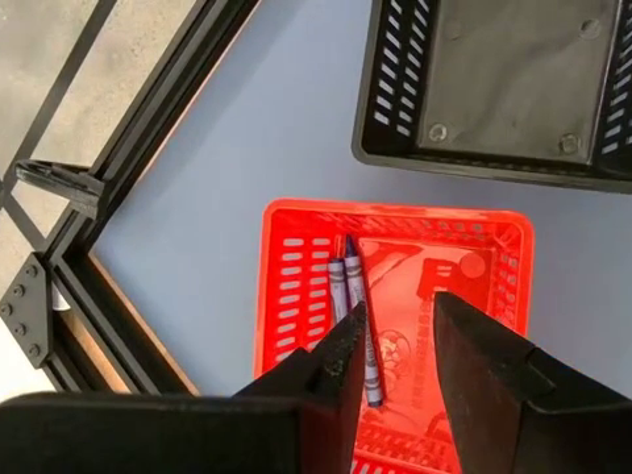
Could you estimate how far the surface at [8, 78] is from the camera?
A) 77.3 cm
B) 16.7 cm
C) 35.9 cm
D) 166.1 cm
D
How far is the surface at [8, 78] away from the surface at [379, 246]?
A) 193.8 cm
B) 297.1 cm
A
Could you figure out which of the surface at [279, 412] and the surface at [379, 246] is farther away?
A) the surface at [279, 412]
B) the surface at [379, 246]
B
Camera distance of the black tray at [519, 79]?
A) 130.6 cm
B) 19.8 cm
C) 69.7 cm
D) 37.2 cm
B
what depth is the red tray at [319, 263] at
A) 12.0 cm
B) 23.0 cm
B
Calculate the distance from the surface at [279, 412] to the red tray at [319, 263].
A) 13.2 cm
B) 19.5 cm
B
